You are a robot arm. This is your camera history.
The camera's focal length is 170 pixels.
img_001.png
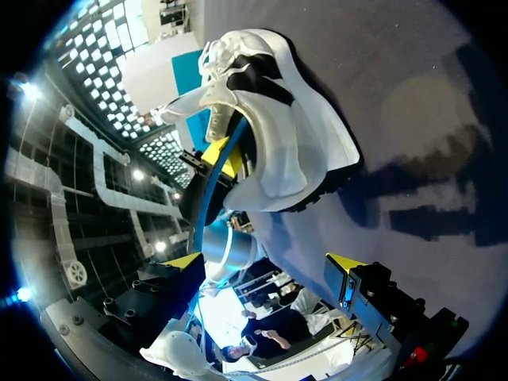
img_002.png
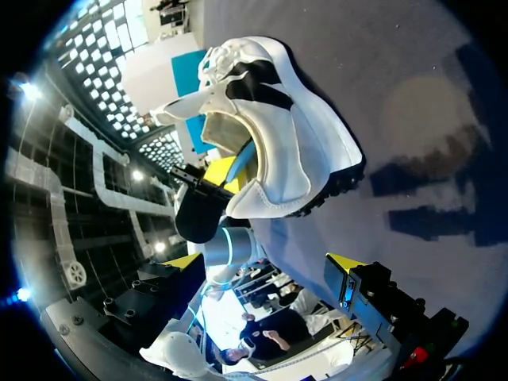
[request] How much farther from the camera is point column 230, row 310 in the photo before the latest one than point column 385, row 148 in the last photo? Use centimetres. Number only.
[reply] 160.8
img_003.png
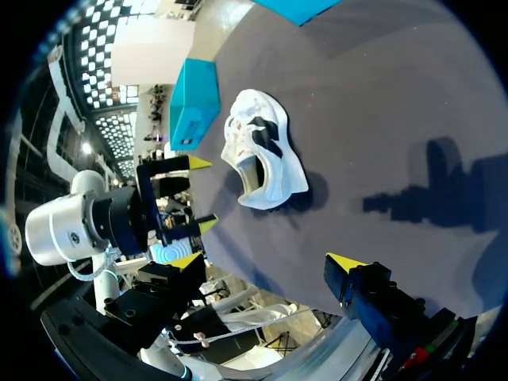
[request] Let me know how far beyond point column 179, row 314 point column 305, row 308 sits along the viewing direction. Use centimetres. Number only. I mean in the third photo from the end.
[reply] 135.0
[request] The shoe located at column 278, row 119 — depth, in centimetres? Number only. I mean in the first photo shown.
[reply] 11.9
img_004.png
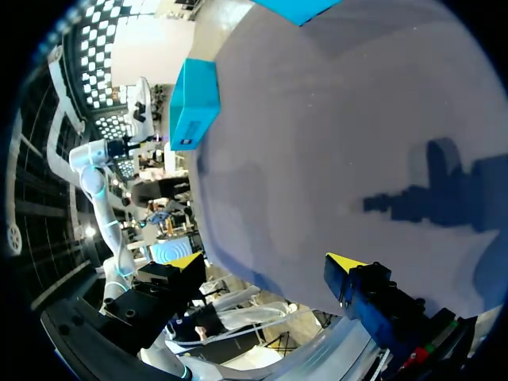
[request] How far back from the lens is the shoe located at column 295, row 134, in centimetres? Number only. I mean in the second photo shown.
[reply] 12.2
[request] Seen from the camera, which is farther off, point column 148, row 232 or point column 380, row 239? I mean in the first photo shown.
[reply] point column 148, row 232
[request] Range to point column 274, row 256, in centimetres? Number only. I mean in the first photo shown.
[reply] 73.0
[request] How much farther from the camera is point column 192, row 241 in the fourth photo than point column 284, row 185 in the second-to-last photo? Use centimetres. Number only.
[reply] 311.9
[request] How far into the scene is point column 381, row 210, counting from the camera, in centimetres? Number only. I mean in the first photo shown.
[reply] 12.8
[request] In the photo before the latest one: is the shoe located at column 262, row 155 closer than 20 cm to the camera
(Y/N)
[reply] N
